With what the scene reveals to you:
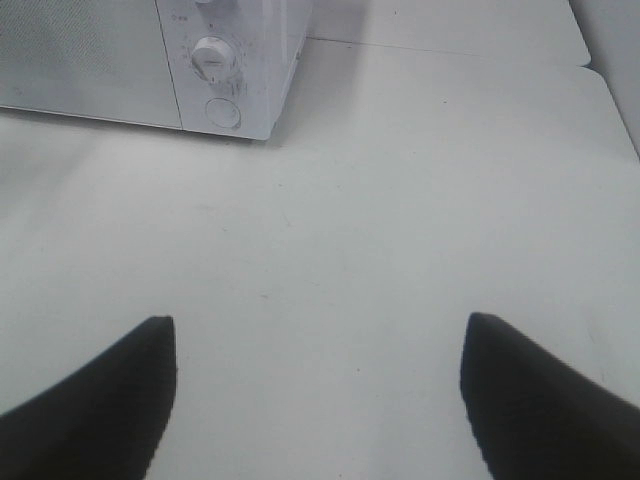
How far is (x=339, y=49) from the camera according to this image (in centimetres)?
67.4

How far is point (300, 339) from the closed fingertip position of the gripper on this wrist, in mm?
276

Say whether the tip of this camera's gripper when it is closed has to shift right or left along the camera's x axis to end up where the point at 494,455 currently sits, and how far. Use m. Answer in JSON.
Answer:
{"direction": "right", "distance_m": 0.036}

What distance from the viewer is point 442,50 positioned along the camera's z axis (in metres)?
0.68

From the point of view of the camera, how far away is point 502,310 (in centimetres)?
41.5

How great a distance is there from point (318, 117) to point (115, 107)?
21.7 cm

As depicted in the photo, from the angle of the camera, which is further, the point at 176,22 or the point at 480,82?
the point at 480,82

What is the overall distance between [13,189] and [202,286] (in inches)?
8.80

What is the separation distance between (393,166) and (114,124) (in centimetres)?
31.0

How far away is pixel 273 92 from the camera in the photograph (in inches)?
19.70

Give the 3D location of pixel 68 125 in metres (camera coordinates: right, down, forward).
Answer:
(-0.274, -0.104, 0.549)

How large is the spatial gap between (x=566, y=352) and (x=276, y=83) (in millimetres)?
358

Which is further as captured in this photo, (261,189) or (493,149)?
(493,149)

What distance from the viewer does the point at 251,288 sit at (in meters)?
0.42

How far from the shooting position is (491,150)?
1.803 feet

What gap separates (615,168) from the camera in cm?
54.0

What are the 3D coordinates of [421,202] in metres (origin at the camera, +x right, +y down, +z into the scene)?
(0.100, -0.018, 0.492)

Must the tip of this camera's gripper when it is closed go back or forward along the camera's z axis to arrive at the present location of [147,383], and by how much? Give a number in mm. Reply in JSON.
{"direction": "back", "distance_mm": 20}

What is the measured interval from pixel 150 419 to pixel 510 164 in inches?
19.83

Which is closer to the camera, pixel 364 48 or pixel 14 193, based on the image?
pixel 14 193

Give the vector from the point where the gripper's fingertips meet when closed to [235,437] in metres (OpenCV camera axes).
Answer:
(-0.058, 0.116, 0.221)

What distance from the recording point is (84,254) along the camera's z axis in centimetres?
43.7

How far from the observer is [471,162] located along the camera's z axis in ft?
1.75

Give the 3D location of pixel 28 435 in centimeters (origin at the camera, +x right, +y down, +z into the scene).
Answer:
(-4.0, 3.0, 6.9)

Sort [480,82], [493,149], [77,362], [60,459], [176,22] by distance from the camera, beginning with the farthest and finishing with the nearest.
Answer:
[480,82] → [493,149] → [176,22] → [77,362] → [60,459]

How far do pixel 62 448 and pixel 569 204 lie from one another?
0.52 meters

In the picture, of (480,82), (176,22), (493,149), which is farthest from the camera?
(480,82)
